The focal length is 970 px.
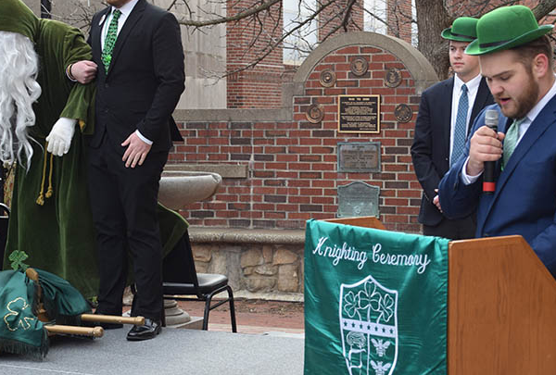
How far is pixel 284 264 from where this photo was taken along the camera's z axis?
32.9 feet

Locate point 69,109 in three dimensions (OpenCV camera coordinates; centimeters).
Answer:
(-112, -42, 520)

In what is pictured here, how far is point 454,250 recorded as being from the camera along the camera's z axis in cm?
244

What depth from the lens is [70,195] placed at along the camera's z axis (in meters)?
5.43

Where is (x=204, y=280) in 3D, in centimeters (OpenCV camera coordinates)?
(-44, 56, 582)

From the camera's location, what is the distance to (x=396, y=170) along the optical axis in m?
9.87

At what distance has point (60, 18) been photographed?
13300 mm

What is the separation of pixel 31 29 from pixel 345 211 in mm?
5204

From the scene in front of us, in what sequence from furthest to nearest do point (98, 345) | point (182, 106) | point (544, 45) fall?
1. point (182, 106)
2. point (98, 345)
3. point (544, 45)

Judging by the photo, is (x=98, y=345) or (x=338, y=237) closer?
(x=338, y=237)

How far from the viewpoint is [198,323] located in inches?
257

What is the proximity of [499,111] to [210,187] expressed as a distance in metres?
4.44

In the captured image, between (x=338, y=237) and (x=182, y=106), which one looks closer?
(x=338, y=237)

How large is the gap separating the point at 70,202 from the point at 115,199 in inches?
13.0

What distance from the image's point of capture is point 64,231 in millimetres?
5443

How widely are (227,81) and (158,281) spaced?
14.9m

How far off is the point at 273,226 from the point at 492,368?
7.92m

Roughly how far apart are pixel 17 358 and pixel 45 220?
107 cm

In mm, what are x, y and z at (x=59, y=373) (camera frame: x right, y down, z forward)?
(-1014, 866, 4509)

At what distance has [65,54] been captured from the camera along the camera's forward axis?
5.40m

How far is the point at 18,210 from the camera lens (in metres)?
5.60

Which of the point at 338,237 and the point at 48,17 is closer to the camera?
the point at 338,237

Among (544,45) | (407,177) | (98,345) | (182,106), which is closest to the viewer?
(544,45)
